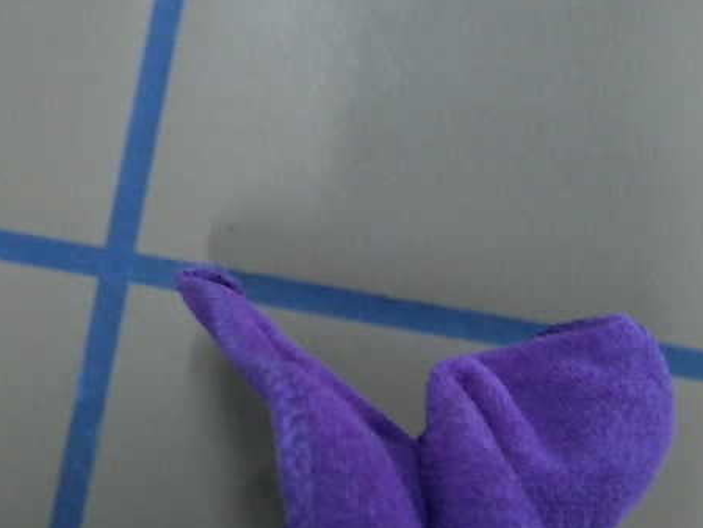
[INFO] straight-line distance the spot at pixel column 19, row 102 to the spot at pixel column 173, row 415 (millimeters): 116
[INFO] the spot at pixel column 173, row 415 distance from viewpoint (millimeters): 232
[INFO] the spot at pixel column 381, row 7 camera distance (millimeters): 251
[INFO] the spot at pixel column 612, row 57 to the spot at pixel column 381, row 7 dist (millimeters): 82
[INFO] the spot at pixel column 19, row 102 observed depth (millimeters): 242
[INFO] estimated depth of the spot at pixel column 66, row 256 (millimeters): 237
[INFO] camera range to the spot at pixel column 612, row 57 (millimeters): 253
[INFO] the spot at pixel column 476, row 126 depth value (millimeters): 248
